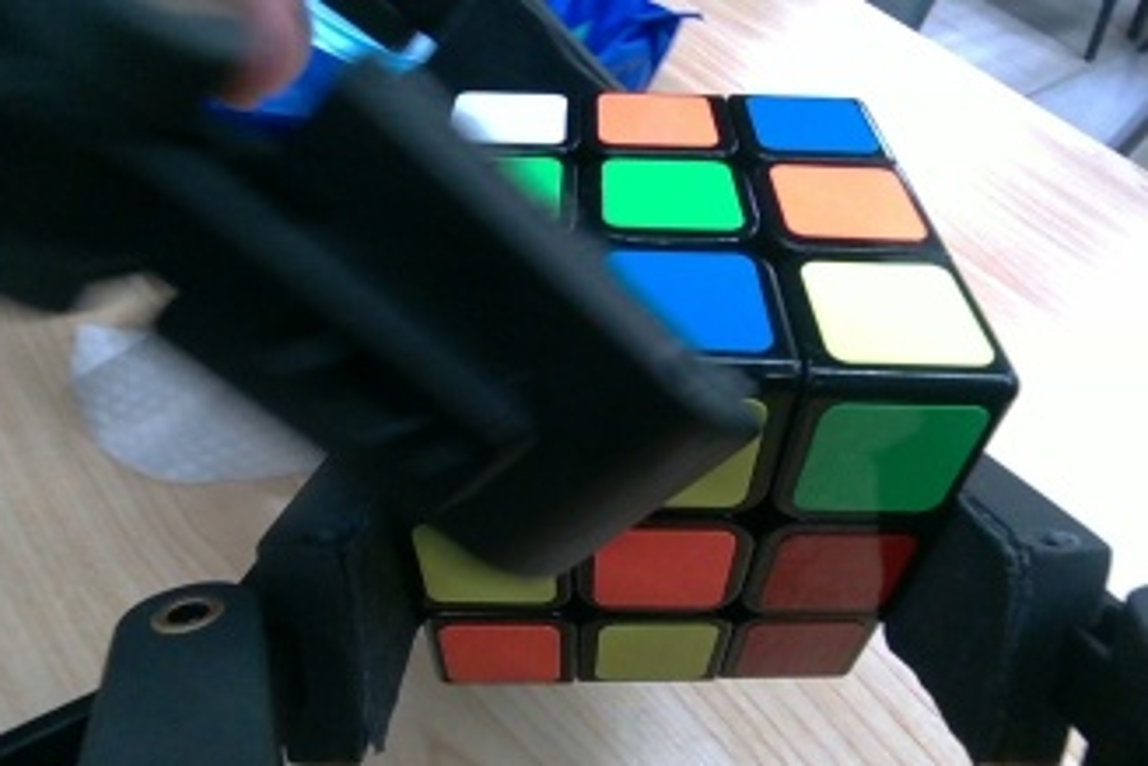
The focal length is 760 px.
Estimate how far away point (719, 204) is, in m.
0.073
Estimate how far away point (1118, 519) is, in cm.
22.8
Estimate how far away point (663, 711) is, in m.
0.158
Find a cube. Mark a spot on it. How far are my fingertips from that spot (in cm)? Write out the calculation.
Where the fingertips would meet: at (642, 463), depth ≈ 11.2 cm
Cube: at (820, 316), depth ≈ 6.6 cm
Ahead = object depth − fingertip depth = 6.6 − 11.2 = -4.6 cm
Right of the fingertips ≈ 1.2 cm
Down from the fingertips ≈ -1.5 cm
Distance = √(ahead² + right² + down²) = √((-4.6)² + 1.2² + (-1.5)²) = 5.0 cm
